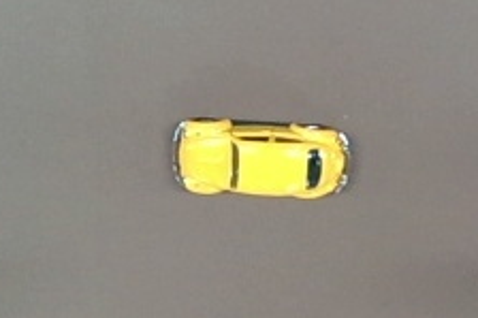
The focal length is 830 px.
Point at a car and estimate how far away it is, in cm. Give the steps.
Position in the image: (263, 161)
Opposite edges: (173, 155), (347, 162)
Span in pixels = sqrt((347 - 173)^2 + (162 - 155)^2) = 174 px
Physical span ≈ 11.0 cm
Depth = focal length * physical span / span in pixels = 830 * 11.0 / 174 = 52.5 cm
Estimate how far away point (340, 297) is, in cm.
57.0
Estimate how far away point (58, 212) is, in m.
0.551
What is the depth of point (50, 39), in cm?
51.7
